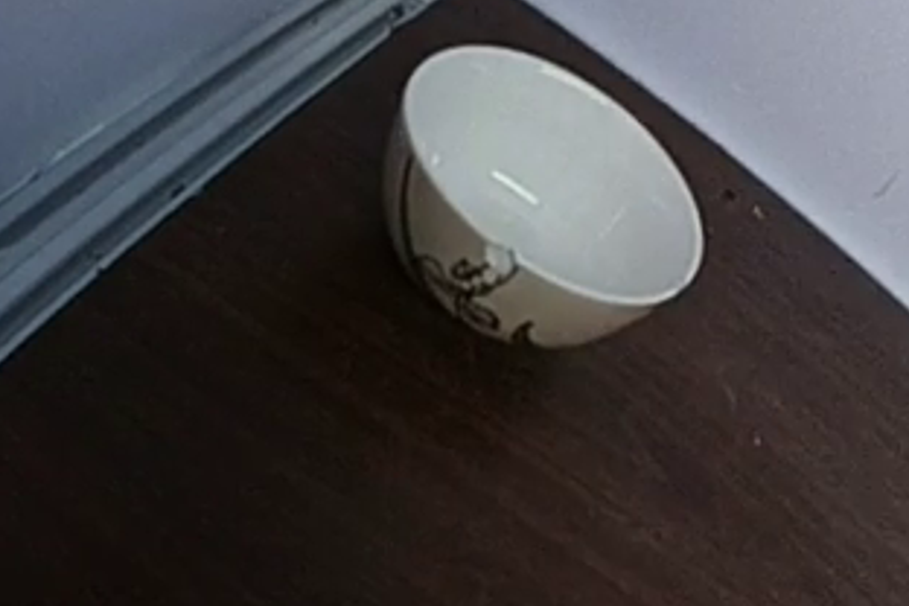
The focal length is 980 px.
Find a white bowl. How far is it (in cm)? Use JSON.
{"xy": [540, 199], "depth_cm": 36.7}
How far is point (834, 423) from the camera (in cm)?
41.1
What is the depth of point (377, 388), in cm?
32.3
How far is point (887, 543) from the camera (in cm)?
38.4
